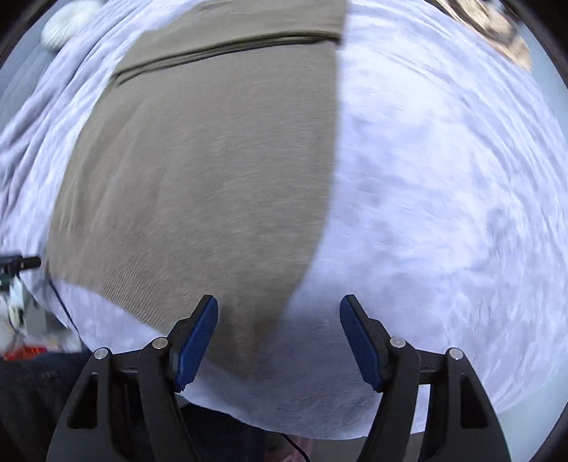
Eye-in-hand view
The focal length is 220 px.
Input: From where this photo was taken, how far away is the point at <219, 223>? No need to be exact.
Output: Its depth is about 0.17 meters.
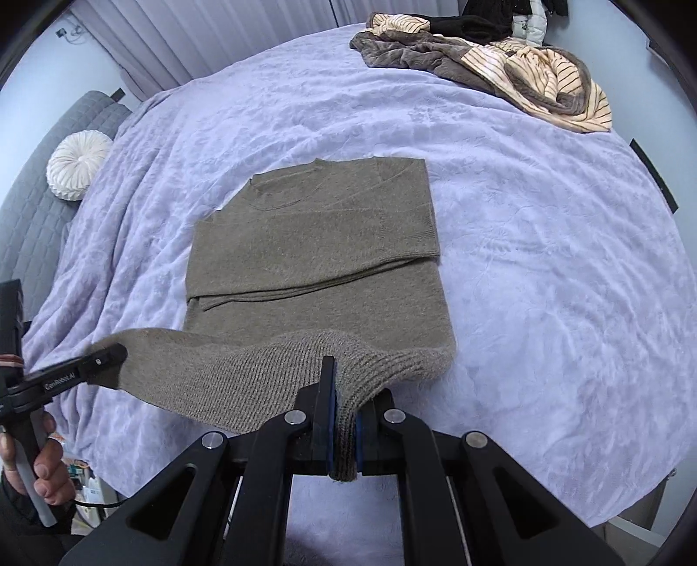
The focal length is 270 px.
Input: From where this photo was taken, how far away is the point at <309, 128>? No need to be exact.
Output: Its depth is about 0.50 meters.
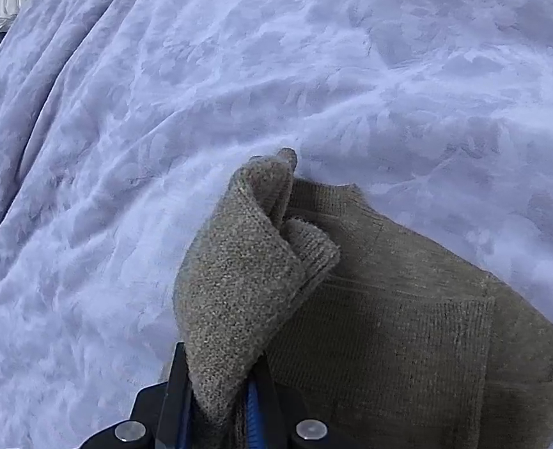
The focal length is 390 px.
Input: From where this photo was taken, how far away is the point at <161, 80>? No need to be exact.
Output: Its depth is about 0.45 meters.
